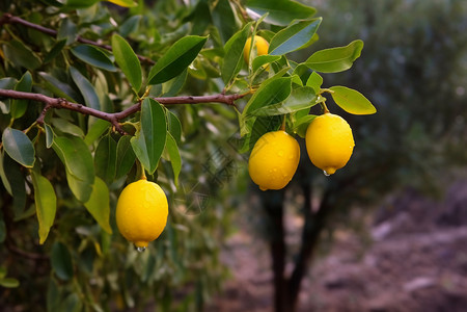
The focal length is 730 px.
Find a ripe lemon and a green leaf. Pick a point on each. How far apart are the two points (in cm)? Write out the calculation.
Ripe lemon: pixel (141, 212), depth ~ 85.1 cm
Green leaf: pixel (150, 135), depth ~ 84.3 cm
Offset across the image ~ 9.0 cm
Depth offset = 85.1 - 84.3 = 0.8 cm
Straight-line distance = sqrt(offset across the image**2 + depth offset**2) = sqrt(9.0**2 + 0.8**2) = 9.0 cm
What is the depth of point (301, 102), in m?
0.845
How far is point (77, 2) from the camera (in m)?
1.067
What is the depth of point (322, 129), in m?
0.860
